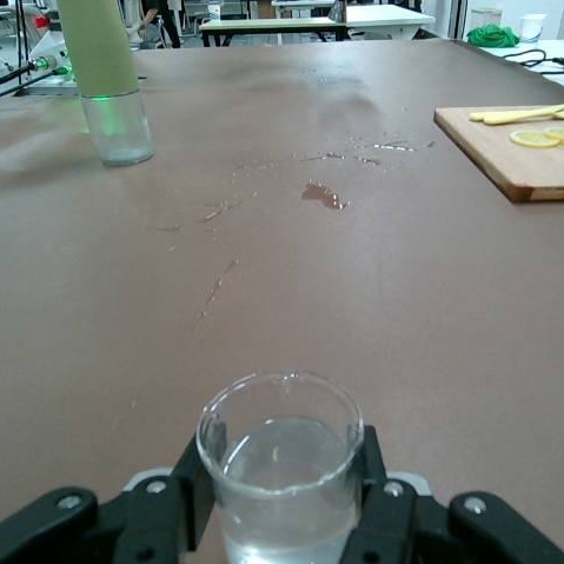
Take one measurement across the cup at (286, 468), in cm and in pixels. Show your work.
Actual span ≈ 4.3 cm
Endpoints: (206, 468), (357, 468)
Span in pixels = 357 − 206 = 151 px
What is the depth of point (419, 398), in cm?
24.7
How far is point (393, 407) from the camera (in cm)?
24.3
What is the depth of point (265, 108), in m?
0.816
